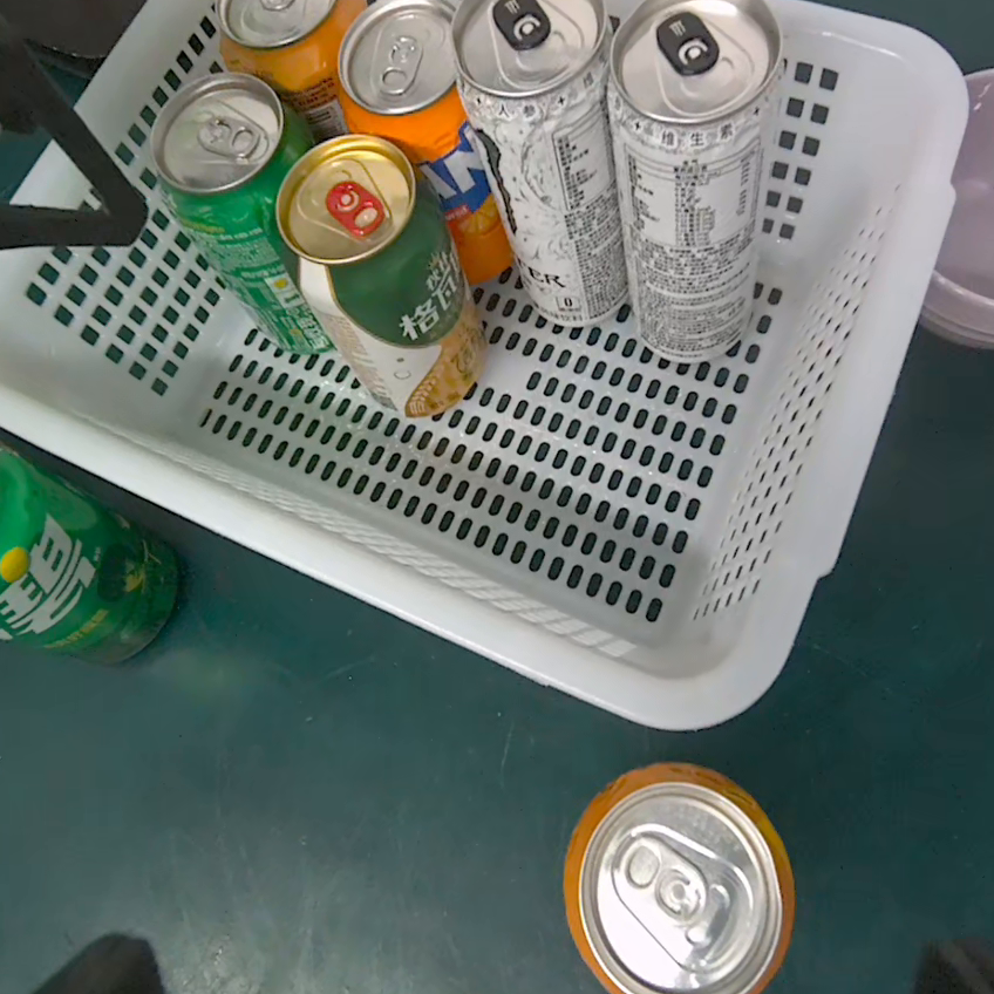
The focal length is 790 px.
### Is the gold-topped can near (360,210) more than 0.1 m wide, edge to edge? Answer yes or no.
No

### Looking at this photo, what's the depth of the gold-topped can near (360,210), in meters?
0.295

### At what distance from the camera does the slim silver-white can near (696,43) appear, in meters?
0.255

